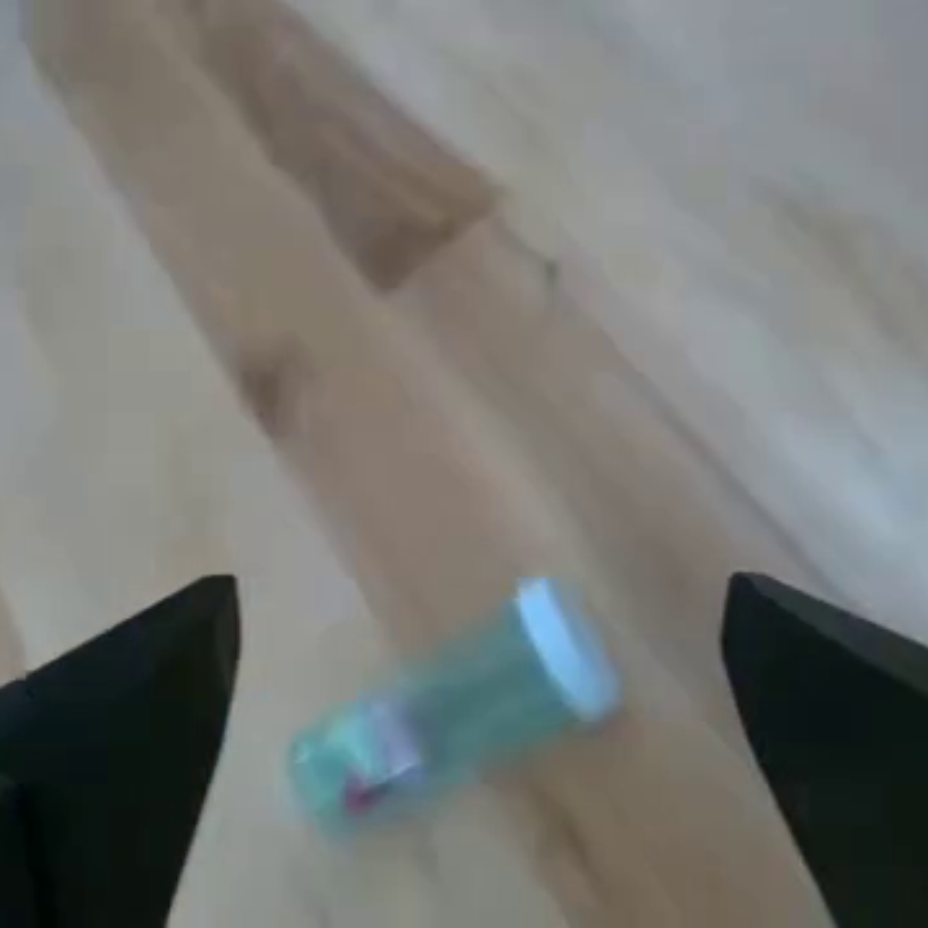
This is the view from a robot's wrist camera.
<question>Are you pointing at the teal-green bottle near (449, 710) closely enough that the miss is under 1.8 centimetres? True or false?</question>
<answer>False</answer>
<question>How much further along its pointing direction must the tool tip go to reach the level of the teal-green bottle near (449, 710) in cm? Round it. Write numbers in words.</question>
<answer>Four centimetres</answer>
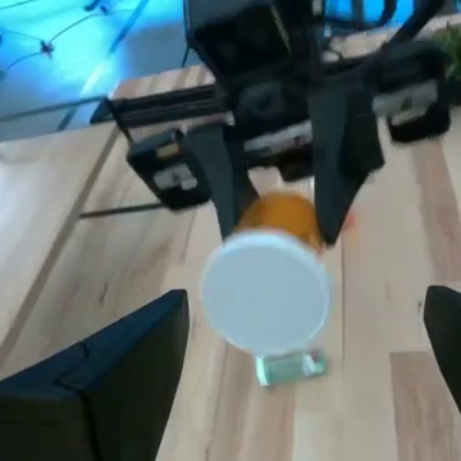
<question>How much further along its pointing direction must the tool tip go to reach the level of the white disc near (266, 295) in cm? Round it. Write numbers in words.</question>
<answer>Three centimetres</answer>
